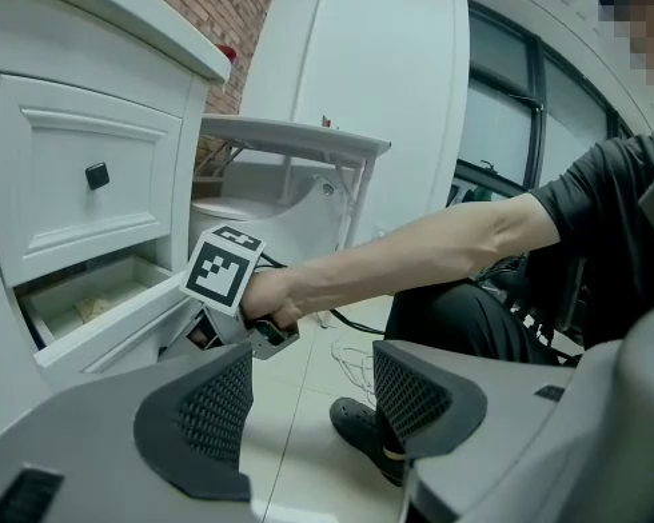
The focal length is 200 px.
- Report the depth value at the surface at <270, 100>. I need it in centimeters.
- In this image, the depth of the surface at <270, 100> is roughly 94.4 centimeters.
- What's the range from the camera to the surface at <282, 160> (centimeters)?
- Looking through the camera, the surface at <282, 160> is about 103.4 centimeters away.
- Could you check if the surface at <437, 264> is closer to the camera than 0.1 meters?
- no
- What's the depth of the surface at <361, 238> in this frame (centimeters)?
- The estimated depth of the surface at <361, 238> from the camera is 116.0 centimeters.
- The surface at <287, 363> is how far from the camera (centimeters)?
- From the viewpoint of this photo, the surface at <287, 363> is 61.2 centimeters away.
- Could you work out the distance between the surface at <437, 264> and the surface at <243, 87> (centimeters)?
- In the real scene, the surface at <437, 264> and the surface at <243, 87> are separated by 141.3 centimeters, point to point.
